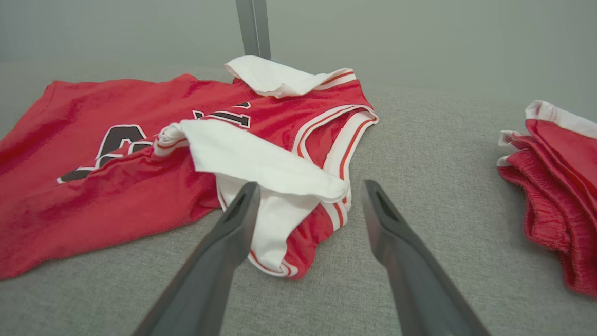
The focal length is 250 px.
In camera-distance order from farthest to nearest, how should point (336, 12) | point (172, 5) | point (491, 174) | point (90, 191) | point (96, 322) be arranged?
point (172, 5), point (336, 12), point (491, 174), point (90, 191), point (96, 322)

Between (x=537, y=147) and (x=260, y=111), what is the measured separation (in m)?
0.252

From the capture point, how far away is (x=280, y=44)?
0.654 m

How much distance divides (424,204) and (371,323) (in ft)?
0.346

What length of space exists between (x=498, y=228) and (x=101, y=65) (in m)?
0.567

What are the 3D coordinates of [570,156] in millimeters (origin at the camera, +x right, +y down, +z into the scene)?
(220, -9, 195)

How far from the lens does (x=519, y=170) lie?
0.676ft

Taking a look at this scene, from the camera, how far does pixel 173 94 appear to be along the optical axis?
1.019 feet

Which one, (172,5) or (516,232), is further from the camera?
(172,5)

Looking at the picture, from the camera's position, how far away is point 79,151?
24.7 cm

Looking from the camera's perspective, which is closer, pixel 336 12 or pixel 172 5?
pixel 336 12

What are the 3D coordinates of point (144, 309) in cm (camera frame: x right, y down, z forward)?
(-9.9, 9.1, 16.0)

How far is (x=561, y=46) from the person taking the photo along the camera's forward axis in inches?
20.77

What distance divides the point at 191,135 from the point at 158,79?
257 millimetres

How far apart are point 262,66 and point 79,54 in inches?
32.20

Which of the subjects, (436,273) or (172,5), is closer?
(436,273)

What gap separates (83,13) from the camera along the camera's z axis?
0.677 m

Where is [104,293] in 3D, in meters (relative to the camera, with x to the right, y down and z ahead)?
(-0.131, 0.084, 0.167)

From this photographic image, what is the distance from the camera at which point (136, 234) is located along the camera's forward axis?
18.5 cm

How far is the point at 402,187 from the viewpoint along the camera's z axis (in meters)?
0.223

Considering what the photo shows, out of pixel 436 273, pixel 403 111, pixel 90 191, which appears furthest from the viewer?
pixel 403 111

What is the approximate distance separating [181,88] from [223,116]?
4.03 inches

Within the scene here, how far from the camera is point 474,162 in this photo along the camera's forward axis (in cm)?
24.7
